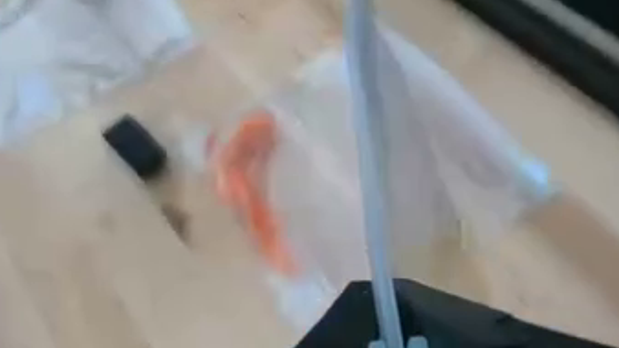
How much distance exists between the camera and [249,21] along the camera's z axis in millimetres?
420

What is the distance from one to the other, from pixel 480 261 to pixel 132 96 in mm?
250

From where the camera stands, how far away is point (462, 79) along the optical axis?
0.356m

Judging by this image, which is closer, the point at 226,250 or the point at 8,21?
the point at 226,250

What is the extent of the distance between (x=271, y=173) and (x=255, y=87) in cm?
7.0

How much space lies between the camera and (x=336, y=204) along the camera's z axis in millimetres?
325

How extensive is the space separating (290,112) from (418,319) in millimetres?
290

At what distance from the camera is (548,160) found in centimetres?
31.7

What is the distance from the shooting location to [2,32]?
0.467 m

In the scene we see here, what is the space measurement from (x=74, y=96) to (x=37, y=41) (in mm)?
74

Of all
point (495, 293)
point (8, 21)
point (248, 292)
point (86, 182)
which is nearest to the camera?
point (495, 293)

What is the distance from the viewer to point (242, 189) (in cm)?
34.2

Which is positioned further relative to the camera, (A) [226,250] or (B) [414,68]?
(B) [414,68]

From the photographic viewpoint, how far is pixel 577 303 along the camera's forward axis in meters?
0.274

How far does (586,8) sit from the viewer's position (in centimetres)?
55.7

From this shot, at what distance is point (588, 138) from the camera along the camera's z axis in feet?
1.048

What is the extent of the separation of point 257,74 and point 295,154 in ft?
0.240

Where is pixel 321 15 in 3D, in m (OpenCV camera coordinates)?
(0.008, -0.107, 0.408)

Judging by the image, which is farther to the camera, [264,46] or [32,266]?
[264,46]

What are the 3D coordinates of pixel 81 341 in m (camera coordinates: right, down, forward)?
(-0.122, 0.090, 0.313)

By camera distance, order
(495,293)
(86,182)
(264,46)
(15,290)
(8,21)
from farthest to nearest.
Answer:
(8,21) > (264,46) > (86,182) > (15,290) > (495,293)

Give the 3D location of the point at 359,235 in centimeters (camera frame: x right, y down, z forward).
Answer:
(2.7, 3.3, 31.3)

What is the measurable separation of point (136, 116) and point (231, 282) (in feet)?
0.469
